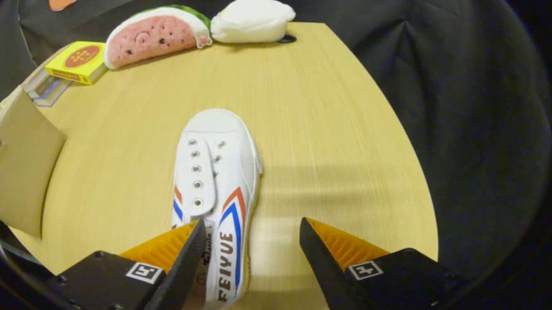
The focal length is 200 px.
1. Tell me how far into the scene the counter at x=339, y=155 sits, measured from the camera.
It's roughly 22.5 cm from the lens.
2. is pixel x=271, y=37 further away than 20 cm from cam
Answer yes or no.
Yes.
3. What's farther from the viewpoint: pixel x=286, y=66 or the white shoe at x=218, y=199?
pixel x=286, y=66
